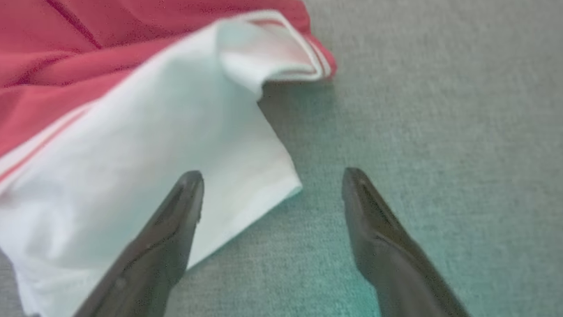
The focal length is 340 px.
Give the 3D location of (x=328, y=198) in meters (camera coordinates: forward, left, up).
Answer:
(0.137, -0.019, -0.016)

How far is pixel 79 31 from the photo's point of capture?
0.137m

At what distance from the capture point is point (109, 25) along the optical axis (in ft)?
0.435

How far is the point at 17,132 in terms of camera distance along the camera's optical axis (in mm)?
126

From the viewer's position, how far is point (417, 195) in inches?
5.38

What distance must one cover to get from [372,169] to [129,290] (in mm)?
102

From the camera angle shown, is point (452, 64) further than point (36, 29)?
Yes

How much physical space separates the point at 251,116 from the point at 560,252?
0.125 metres

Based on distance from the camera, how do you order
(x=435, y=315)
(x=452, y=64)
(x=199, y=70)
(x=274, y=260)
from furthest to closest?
1. (x=452, y=64)
2. (x=274, y=260)
3. (x=199, y=70)
4. (x=435, y=315)

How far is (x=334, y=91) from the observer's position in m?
0.154

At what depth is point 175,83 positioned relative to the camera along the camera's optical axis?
0.109 metres

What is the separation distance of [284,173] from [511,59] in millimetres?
120

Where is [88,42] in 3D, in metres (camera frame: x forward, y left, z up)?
(0.137, 0.080, 0.048)

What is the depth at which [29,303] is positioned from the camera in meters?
0.118

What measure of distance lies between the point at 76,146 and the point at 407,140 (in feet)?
0.412

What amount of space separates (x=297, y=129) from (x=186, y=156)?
5.0cm

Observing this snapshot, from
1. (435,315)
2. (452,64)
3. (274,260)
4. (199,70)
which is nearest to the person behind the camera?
(435,315)

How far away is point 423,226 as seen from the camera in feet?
0.434

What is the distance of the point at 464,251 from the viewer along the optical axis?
0.129m

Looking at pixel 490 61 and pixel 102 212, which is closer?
pixel 102 212

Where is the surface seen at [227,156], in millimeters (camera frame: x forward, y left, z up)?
(130, 21, 1)

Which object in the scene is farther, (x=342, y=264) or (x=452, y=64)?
(x=452, y=64)
